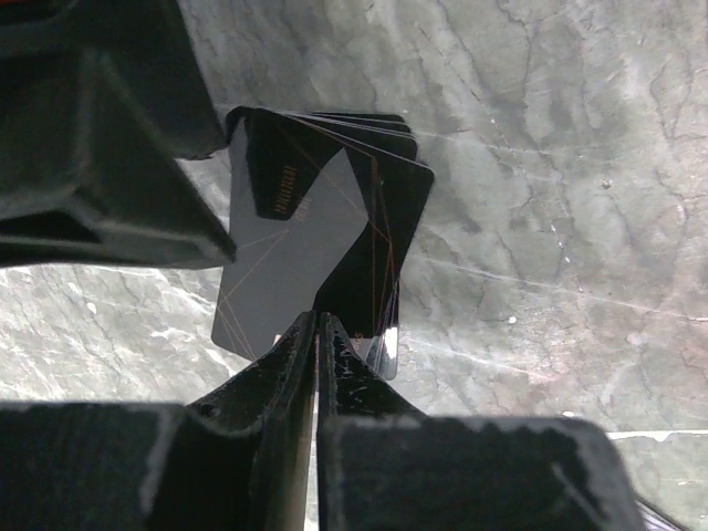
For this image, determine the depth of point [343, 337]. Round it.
12 centimeters or so.
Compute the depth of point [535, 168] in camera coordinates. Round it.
Maybe 12 centimeters.
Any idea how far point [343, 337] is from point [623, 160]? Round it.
I'd say 8 centimeters.
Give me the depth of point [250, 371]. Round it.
10 centimeters, roughly.
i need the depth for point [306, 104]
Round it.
I'd say 13 centimeters.
